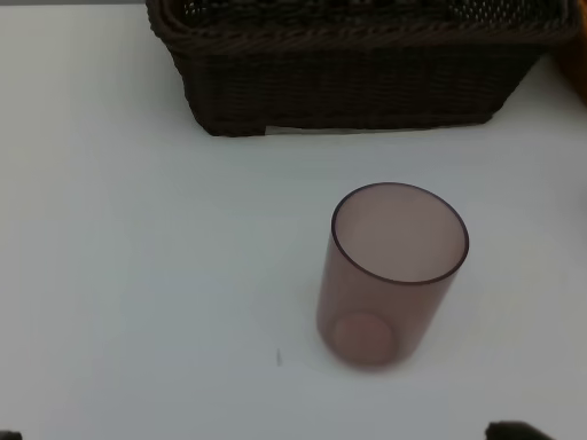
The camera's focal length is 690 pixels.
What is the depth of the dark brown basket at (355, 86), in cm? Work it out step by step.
Physical size ≈ 24.8 cm
Opposite edges: (178, 68), (530, 68)
Apparent size = 530 - 178 = 352 px
Depth = focal length * physical size / apparent size = 690 * 24.8 / 352 = 48.6 cm
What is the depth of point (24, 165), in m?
0.501
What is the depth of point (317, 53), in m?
0.462
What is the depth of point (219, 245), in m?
0.464
